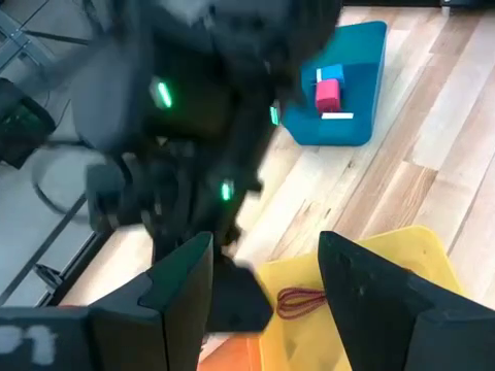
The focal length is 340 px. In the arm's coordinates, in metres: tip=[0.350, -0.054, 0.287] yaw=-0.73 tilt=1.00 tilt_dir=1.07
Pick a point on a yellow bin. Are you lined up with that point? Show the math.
Yellow bin: at (419, 253)
Going straight down, the gripper lands at: (349, 363)
Gap right in the image ≈ 0.093 m
Gap up in the image ≈ 0.101 m
Image right, in the arm's axes = (cos(yaw), sin(yaw)) = (cos(-0.73), sin(-0.73)) = (0.745, -0.667)
Image up, in the arm's axes = (-sin(yaw), cos(yaw)) = (0.667, 0.745)
Move = gap right × image right + gap up × image up = 0.093 × (0.745, -0.667) + 0.101 × (0.667, 0.745) = (0.137, 0.013) m
New position = tip + move = (0.350, -0.054) + (0.137, 0.013) = (0.487, -0.041) m
Length of the move = √(0.137² + 0.013²) = 0.138 m
Lined up (within 0.02 m)? 0.138 ≥ 0.02, so no
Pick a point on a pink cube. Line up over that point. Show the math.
Pink cube: at (328, 95)
Going straight down, the gripper lands at: (349, 363)
Gap right in the image ≈ 0.039 m, ignoring height (the point only appears left of the landing spot because of the viewpoint)
Gap up in the image ≈ 0.345 m
Image right, in the arm's axes = (cos(yaw), sin(yaw)) = (cos(-0.73), sin(-0.73)) = (0.745, -0.667)
Image up, in the arm's axes = (-sin(yaw), cos(yaw)) = (0.667, 0.745)
Move = gap right × image right + gap up × image up = 0.039 × (0.745, -0.667) + 0.345 × (0.667, 0.745) = (0.259, 0.231) m
New position = tip + move = (0.350, -0.054) + (0.259, 0.231) = (0.609, 0.177) m
Length of the move = √(0.259² + 0.231²) = 0.347 m
Lined up already (within 0.02 m)? 0.347 ≥ 0.02, so no
